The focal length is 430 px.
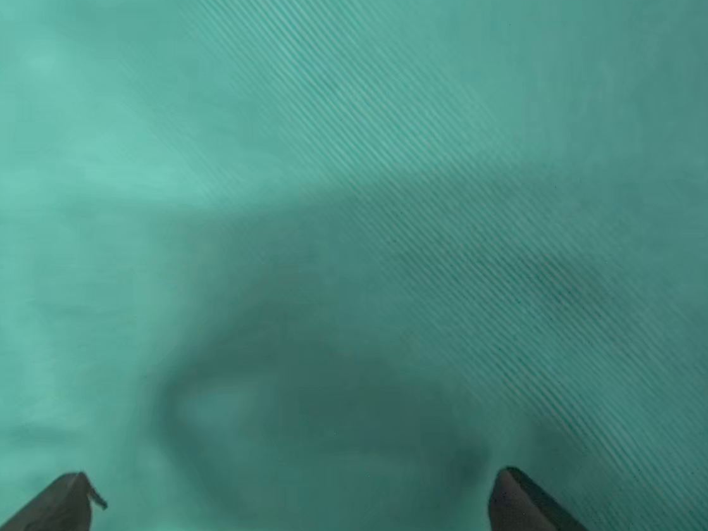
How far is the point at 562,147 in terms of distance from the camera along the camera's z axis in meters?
0.11

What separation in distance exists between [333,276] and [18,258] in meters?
0.10

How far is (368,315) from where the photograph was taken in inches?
4.43

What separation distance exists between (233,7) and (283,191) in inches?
1.73

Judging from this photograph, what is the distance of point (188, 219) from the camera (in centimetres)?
10.6

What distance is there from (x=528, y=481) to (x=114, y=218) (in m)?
0.12

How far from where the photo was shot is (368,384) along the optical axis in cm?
11.4

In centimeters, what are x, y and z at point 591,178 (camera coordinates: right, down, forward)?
(5.4, -1.9, 11.0)

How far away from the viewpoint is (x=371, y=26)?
105mm

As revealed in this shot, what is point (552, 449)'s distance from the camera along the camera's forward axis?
0.11 m

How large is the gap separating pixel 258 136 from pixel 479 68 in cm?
5.5

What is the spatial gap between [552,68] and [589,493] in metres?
0.10

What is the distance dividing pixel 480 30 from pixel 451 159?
28 mm

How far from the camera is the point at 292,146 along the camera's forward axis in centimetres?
10.6

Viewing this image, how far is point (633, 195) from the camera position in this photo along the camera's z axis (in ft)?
0.36

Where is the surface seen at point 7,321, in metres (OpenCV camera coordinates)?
(-0.112, 0.017, 0.121)

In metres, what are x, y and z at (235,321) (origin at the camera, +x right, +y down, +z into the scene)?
(-0.033, 0.014, 0.111)

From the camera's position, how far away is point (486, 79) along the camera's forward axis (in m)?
0.11
